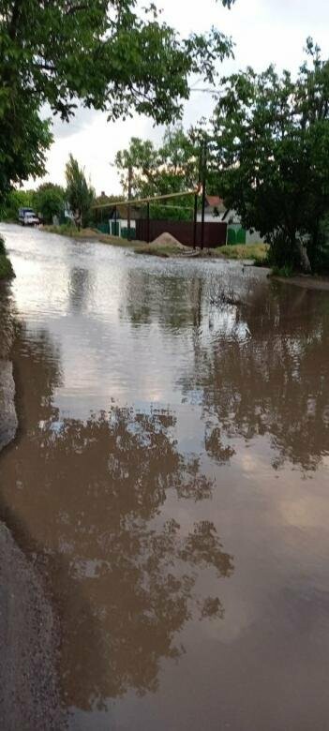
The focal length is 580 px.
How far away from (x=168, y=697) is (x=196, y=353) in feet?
20.9

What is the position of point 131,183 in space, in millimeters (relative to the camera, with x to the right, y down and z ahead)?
(-3303, -18353, 58656)

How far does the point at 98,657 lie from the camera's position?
2656mm

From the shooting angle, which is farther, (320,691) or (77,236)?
(77,236)

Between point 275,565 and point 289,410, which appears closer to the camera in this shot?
point 275,565

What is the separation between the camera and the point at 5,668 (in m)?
2.49

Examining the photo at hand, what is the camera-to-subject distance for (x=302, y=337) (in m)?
10.2

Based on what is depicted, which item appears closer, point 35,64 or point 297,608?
point 297,608

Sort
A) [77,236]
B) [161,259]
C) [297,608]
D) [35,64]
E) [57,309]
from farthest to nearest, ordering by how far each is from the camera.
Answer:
[77,236] → [161,259] → [57,309] → [35,64] → [297,608]

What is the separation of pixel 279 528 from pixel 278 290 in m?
14.1

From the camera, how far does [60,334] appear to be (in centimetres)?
937

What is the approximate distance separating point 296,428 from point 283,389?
1.35 m

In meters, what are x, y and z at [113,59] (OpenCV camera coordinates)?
(-0.54, -3.25, 6.20)

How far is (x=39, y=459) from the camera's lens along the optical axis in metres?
4.70

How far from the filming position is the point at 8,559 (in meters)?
3.29

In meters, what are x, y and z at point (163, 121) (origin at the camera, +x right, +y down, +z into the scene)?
(-0.01, -3.41, 8.14)

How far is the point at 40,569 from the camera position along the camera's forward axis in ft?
10.7

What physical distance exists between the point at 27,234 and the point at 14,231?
388cm

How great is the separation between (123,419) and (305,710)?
352 cm

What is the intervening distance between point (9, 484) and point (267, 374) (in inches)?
170

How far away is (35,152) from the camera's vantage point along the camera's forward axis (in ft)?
45.9

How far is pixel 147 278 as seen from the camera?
1919 centimetres

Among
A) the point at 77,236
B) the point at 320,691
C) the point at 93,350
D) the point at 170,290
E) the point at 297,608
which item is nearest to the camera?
the point at 320,691
